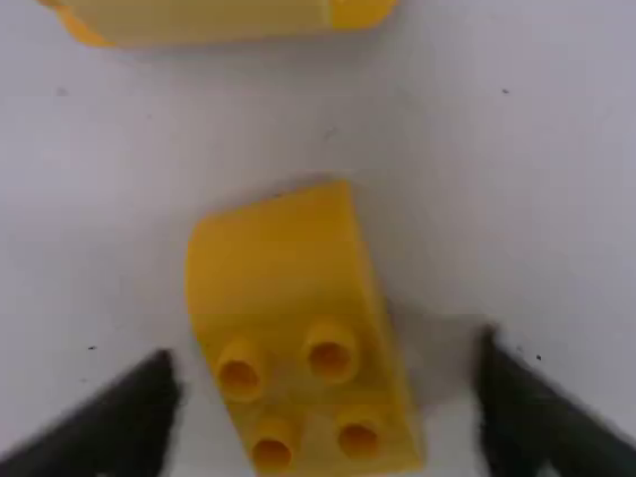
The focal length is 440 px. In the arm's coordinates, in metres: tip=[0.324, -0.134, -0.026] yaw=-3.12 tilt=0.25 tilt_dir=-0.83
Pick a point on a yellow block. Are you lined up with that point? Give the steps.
Yellow block: at (290, 321)
Going straight down, the gripper lands at: (326, 369)
Error right in the image ≈ -0.003 m
Error up in the image ≈ 0.021 m
Image right, in the arm's axes = (cos(yaw), sin(yaw)) = (cos(-3.12), sin(-3.12)) = (-1.000, -0.022)
Image up, in the arm's axes = (-sin(yaw), cos(yaw)) = (0.022, -1.000)
Move = error right * image right + error up * image up = -0.003 * (-1.000, -0.022) + 0.021 * (0.022, -1.000) = (0.003, -0.021) m
New position = tip + move = (0.324, -0.134) + (0.003, -0.021) = (0.327, -0.155) m
Distance to move = sqrt(0.003^2 + (-0.021)^2) = 0.021 m
Lined up (within 0.02 m)? 0.021 >= 0.02, so no
